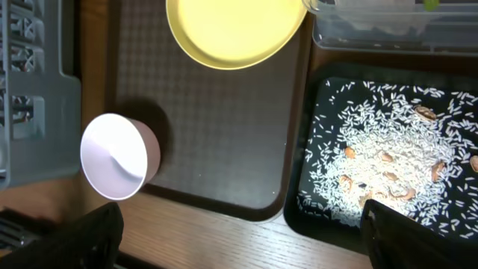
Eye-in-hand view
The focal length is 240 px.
(1) In the wrist view, how should the gripper be shifted to sit in line with the black tray @ <321, 229>? No need to be exact. Write numbers in words.
Solution: Right by four inches, down by six inches.
(2) In camera terms, does the TCP go up or down to point at the yellow plate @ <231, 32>?
Solution: Up.
(3) Robot self-check: advance 4 inches in gripper direction; still short of the yellow plate? (yes/no)
Solution: Yes.
(4) Depth estimate for the black tray @ <321, 229>, please. No need to be exact. Write numbers in words.
Solution: Eleven inches.
